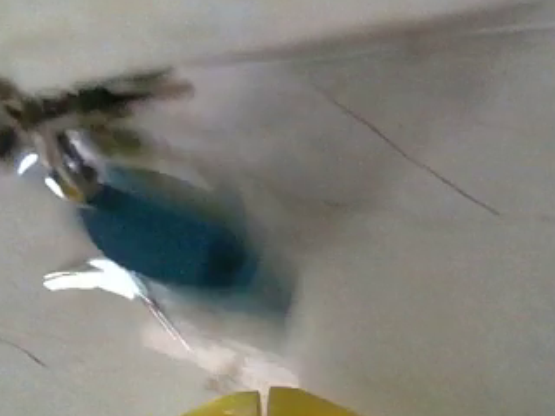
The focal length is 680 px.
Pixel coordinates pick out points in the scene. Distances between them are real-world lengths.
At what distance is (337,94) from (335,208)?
0.017 m

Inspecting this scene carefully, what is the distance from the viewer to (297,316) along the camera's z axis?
11.0cm

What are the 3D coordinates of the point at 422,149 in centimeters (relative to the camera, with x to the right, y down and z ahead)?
(2.1, -0.8, 9.9)

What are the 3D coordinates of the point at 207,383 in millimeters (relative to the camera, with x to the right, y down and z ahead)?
(-12, 30, 118)

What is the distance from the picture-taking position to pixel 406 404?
106mm

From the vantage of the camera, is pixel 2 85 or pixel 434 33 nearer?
pixel 434 33

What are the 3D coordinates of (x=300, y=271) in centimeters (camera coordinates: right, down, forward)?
(0.4, 1.0, 10.9)

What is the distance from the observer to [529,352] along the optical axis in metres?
0.099

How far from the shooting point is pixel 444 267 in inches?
3.97

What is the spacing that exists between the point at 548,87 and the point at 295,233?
4.2cm

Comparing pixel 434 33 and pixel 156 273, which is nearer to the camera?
pixel 434 33

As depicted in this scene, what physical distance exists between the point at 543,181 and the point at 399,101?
0.023 m

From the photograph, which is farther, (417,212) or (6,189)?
(6,189)

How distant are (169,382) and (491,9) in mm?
81

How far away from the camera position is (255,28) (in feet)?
0.339

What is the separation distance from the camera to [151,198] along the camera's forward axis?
11.5cm

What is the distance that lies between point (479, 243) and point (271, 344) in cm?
3.7

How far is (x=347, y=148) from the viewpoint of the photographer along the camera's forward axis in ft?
0.337

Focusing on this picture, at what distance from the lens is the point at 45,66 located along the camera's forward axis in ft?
0.372

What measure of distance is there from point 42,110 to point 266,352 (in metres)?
0.057

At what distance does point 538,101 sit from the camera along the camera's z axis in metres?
0.093
